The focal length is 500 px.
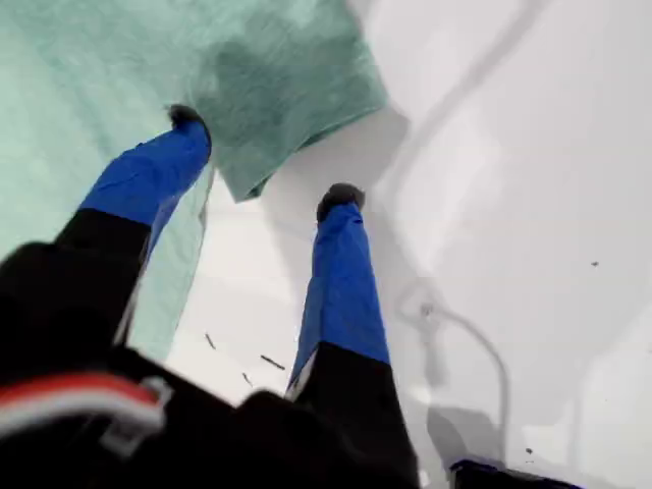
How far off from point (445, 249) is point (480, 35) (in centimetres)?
10.2

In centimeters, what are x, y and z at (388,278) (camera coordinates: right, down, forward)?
(3.7, 1.9, 27.9)

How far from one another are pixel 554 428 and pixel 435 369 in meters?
0.072

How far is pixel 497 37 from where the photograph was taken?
0.202 metres

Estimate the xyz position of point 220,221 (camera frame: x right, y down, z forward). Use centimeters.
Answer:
(-6.2, -1.4, 30.3)

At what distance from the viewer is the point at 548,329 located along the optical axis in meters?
0.259

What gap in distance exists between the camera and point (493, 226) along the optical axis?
24.3 cm

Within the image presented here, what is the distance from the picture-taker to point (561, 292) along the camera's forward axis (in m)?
0.247

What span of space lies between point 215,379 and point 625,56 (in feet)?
1.038

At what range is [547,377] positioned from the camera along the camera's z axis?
0.272 meters

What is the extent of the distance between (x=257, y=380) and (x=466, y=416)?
0.143m

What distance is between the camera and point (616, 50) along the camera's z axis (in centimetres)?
19.1

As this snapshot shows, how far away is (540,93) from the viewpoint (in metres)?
0.208

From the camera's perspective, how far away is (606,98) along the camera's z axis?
20.1 centimetres

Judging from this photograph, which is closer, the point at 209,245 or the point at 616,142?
the point at 616,142

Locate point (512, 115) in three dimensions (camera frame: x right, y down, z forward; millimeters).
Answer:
(82, -55, 216)

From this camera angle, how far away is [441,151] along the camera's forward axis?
233 millimetres

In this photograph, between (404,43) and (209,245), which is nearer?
(404,43)

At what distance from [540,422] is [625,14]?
213 mm

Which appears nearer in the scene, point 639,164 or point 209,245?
point 639,164

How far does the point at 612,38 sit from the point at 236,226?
8.11 inches
